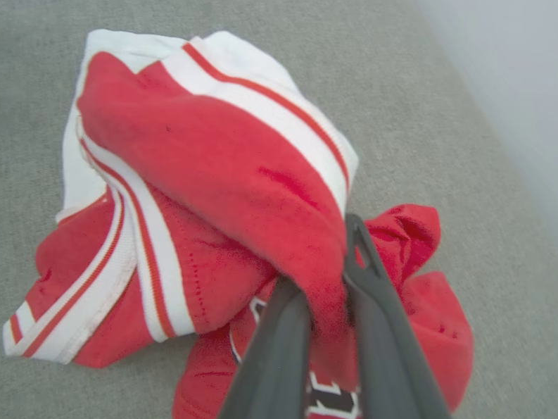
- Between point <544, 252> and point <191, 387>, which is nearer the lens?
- It looks like point <191, 387> is nearer.
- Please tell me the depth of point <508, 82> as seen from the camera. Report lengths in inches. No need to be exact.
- I'd say 18 inches.
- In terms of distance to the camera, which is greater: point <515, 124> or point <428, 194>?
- My answer is point <515, 124>.
